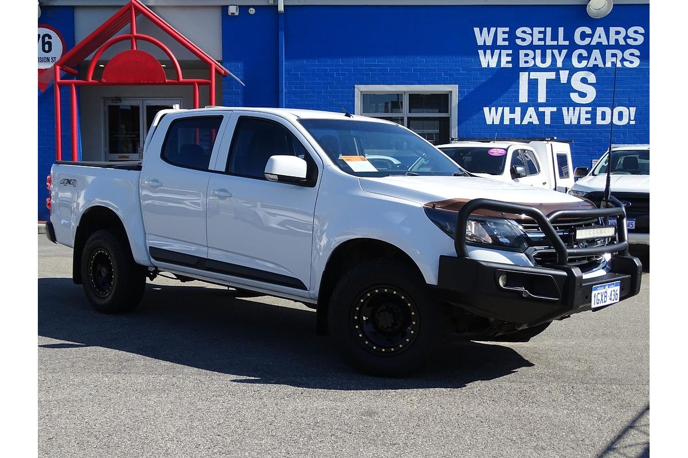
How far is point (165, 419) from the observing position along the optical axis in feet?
14.2

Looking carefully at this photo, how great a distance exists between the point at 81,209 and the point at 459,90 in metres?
11.1

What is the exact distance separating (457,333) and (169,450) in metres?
2.20

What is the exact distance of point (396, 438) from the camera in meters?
4.07

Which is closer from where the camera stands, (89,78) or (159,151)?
(159,151)

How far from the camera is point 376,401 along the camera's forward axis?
4715 mm

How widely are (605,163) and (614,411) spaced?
850cm

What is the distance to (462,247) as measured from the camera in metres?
4.69

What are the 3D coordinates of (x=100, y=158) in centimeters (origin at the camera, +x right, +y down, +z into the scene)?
(-597, -172, 1867)

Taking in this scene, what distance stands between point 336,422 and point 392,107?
44.5ft

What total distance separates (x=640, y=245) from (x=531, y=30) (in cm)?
740

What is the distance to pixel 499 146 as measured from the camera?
458 inches

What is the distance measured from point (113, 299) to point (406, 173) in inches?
127

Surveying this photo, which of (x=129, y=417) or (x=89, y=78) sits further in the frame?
(x=89, y=78)

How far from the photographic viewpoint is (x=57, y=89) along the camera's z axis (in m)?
16.6

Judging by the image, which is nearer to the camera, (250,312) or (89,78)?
(250,312)

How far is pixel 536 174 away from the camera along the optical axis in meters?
12.3

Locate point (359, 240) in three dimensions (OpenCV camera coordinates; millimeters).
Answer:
(106, 82, 5312)

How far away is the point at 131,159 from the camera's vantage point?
18859mm

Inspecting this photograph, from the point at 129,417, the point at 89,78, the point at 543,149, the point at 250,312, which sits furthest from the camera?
the point at 89,78

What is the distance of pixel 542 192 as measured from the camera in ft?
17.9

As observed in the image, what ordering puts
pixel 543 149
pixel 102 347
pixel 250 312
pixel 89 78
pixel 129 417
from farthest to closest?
pixel 89 78 > pixel 543 149 > pixel 250 312 > pixel 102 347 > pixel 129 417

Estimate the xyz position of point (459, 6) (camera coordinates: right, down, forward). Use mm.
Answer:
(2540, -4909, 16734)
